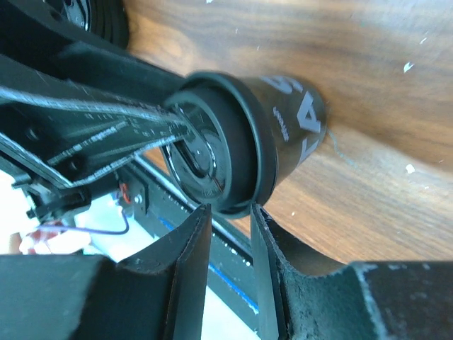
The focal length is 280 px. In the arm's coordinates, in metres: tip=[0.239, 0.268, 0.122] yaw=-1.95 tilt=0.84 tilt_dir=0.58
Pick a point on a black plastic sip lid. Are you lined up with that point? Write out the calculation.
Black plastic sip lid: pixel (211, 164)
Going straight down, the gripper lands at: (234, 205)
Offset right in the image ≈ -0.016 m
Offset up in the image ≈ 0.019 m
Image right, in the arm's axes = (cos(yaw), sin(yaw)) = (cos(-1.95), sin(-1.95)) = (-0.370, -0.929)
Image up, in the arm's axes = (-sin(yaw), cos(yaw)) = (0.929, -0.370)
Move = offset right · image right + offset up · image up = -0.016 · (-0.370, -0.929) + 0.019 · (0.929, -0.370) = (0.024, 0.008) m
Goal = tip + move = (0.239, 0.268) + (0.024, 0.008) = (0.263, 0.276) m
Length of the move = √(0.024² + 0.008²) = 0.025 m
Lined up (within 0.02 m)? 0.025 ≥ 0.02, so no
